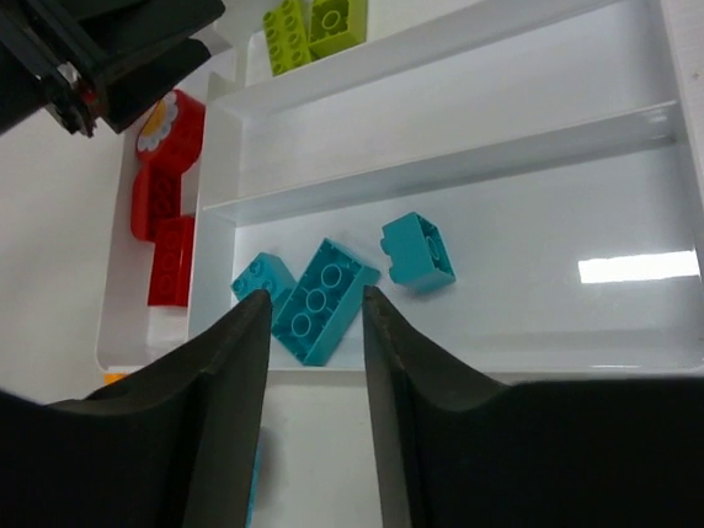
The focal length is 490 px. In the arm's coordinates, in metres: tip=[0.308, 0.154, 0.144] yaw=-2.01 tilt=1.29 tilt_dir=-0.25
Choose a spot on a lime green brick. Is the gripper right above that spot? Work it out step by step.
Lime green brick: pixel (337, 28)
Spot straight below the gripper: (454, 342)
Offset right in the picture: about -0.044 m
Offset up in the picture: about 0.196 m
Picture right, in the arm's axes = (cos(yaw), sin(yaw)) = (cos(-2.01), sin(-2.01)) = (-0.425, -0.905)
Picture up, in the arm's axes = (-sin(yaw), cos(yaw)) = (0.905, -0.425)
Move = offset right * picture right + offset up * picture up = -0.044 * (-0.425, -0.905) + 0.196 * (0.905, -0.425) = (0.196, -0.043) m
Goal = tip + move = (0.308, 0.154) + (0.196, -0.043) = (0.504, 0.111) m
Length of the move = sqrt(0.196^2 + (-0.043)^2) = 0.201 m
Lined up (within 0.02 m)? 0.201 >= 0.02, so no
